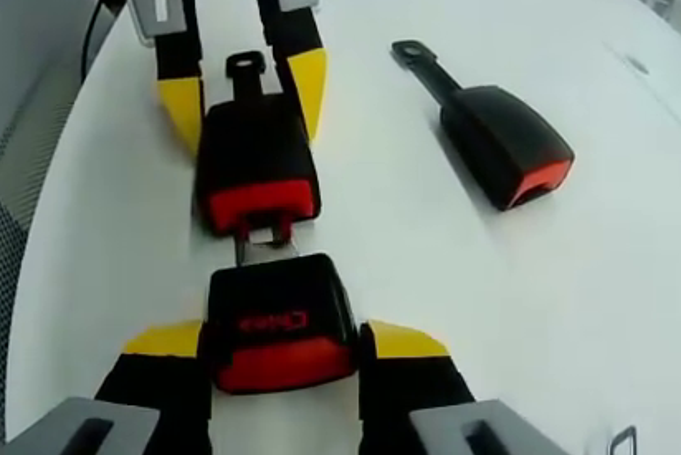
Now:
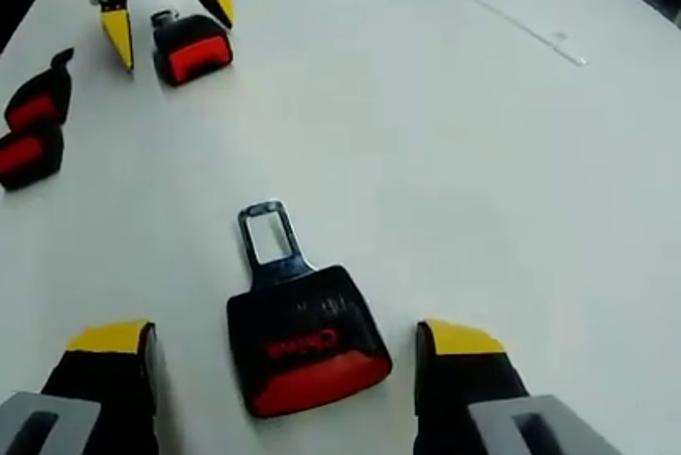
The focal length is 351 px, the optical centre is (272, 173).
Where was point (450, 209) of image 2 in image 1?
out of view
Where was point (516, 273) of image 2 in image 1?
out of view
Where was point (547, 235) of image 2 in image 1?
out of view
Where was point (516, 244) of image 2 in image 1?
out of view
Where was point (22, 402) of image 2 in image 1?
on the gripper
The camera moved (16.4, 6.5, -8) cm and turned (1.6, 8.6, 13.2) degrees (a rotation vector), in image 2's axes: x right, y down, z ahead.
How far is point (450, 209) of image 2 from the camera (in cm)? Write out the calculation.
In image 1: out of view, so can't triangulate
Depth ≈ 14.8 cm
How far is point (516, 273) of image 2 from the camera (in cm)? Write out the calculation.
In image 1: out of view, so can't triangulate
Depth ≈ 12.1 cm
